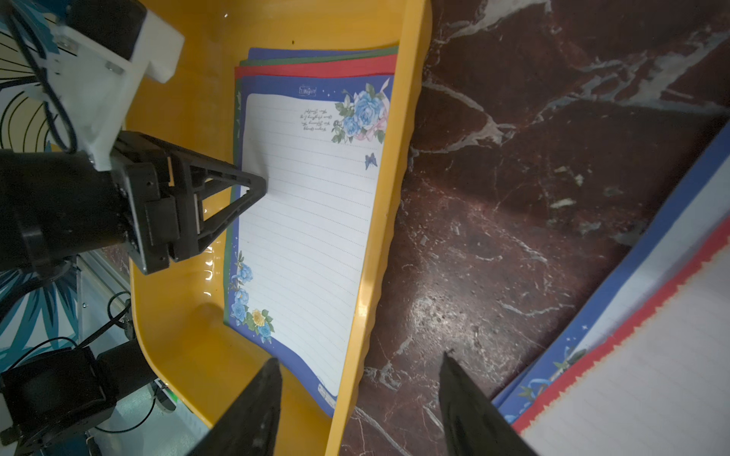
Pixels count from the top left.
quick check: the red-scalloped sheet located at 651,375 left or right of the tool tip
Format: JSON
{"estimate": "right"}
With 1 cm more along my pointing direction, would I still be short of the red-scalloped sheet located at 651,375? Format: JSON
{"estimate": true}
